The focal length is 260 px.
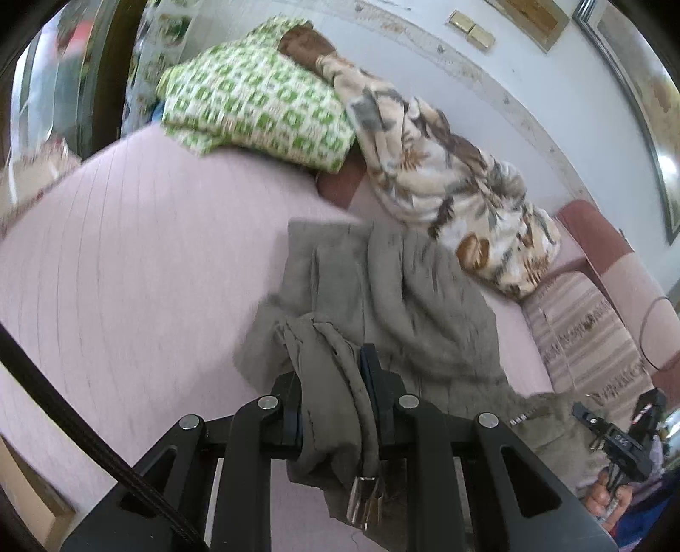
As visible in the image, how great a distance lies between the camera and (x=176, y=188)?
40.7 centimetres

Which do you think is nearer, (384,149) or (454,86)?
(384,149)

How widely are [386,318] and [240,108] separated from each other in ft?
1.71

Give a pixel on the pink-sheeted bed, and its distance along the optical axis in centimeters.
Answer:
(127,254), 28.2 centimeters

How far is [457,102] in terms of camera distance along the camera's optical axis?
2.178 ft

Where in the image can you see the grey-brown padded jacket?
(407, 289)

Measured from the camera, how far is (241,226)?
42.9 centimetres

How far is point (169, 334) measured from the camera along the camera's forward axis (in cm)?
25.7

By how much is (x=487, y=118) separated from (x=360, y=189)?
23.17 inches

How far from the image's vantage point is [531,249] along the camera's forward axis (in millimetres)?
751

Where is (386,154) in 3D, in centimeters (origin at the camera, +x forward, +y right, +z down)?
(55.6, 11.5, -30.7)

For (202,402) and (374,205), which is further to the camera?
(374,205)

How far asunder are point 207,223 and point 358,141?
37.4 cm

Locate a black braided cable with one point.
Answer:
(85, 442)

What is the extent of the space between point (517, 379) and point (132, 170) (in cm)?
102.5

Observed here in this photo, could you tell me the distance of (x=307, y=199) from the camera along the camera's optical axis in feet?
1.95

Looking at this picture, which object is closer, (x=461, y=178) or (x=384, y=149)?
(x=384, y=149)

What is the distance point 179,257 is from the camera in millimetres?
327

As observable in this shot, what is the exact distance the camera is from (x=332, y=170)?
0.55m

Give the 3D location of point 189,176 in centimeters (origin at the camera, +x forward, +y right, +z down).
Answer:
(44.0, -30.4, -22.0)
